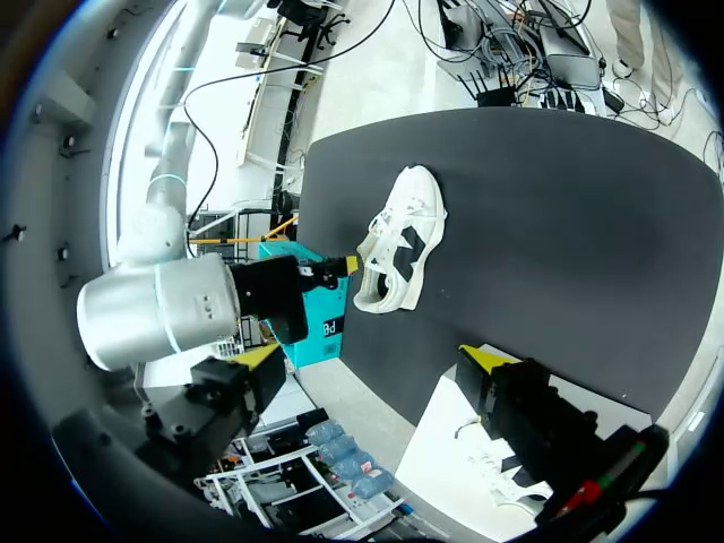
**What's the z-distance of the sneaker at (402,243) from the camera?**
It's roughly 41.1 centimeters from the lens.

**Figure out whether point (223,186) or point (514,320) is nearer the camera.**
I'd say point (514,320).

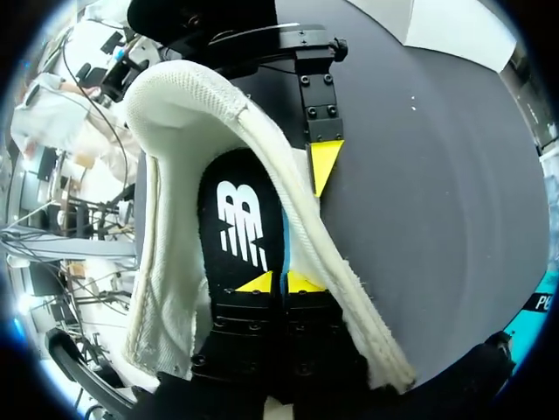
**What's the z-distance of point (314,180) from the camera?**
It's roughly 11.2 centimeters from the lens.

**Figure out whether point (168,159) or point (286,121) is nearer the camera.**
I'd say point (168,159).

